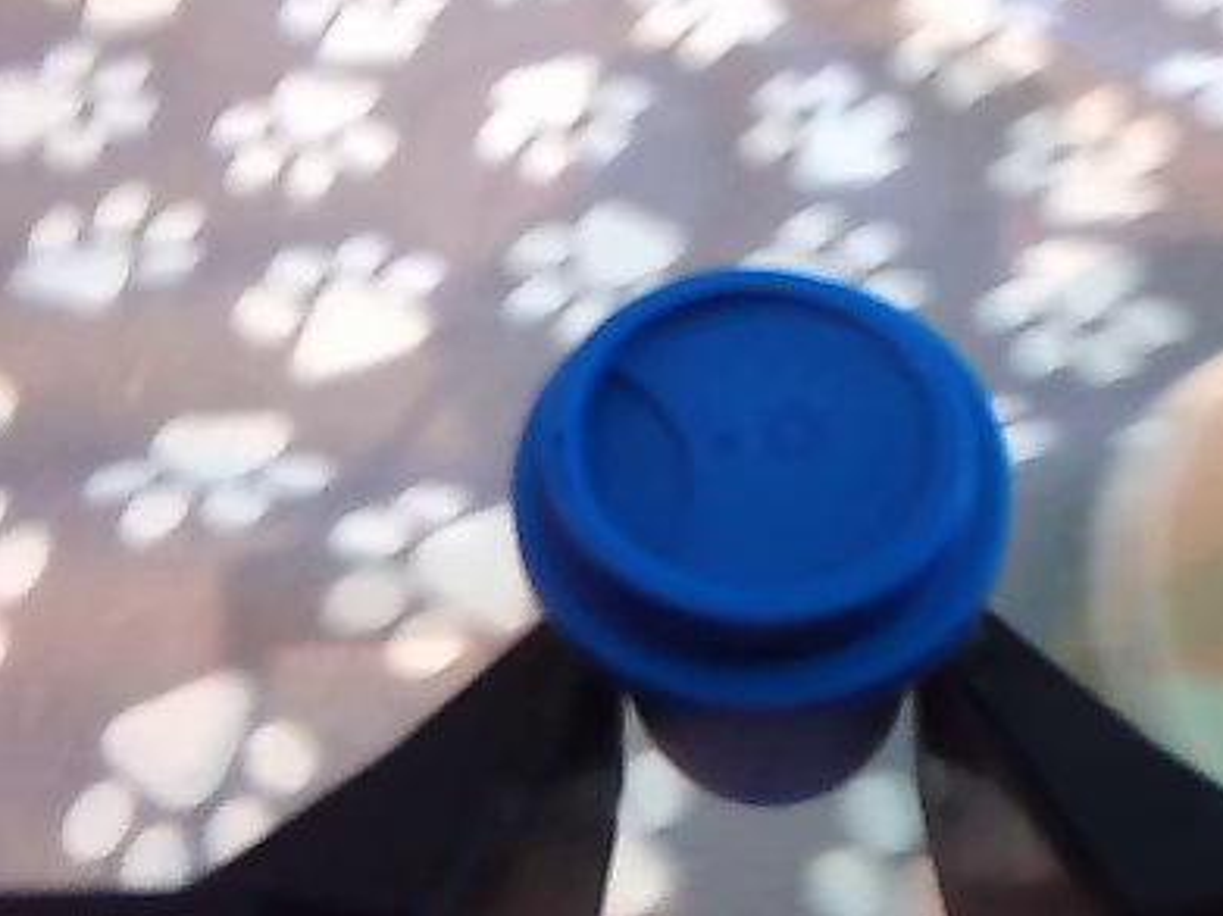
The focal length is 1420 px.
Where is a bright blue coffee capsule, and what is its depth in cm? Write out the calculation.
Pixel: (764, 489)
Edges: (591, 331), (927, 667)
Size in the image = sqrt((927 - 591)**2 + (667 - 331)**2) = 475 px
Real size ~ 3.3 cm
Depth = focal length * real size / size in the image = 1420 * 3.3 / 475 = 9.9 cm
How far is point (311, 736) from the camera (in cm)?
20.8
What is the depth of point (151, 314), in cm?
25.2
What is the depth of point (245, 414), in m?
0.241
